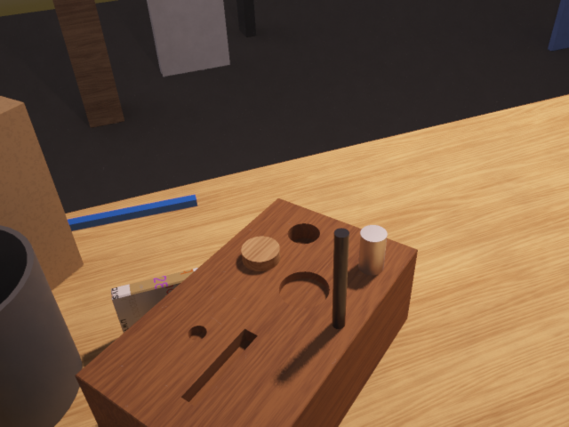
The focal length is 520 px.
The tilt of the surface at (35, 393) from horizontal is 90°.
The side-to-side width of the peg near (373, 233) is 1.4 cm.
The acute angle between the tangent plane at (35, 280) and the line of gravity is 0°.
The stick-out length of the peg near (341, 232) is 5.7 cm.
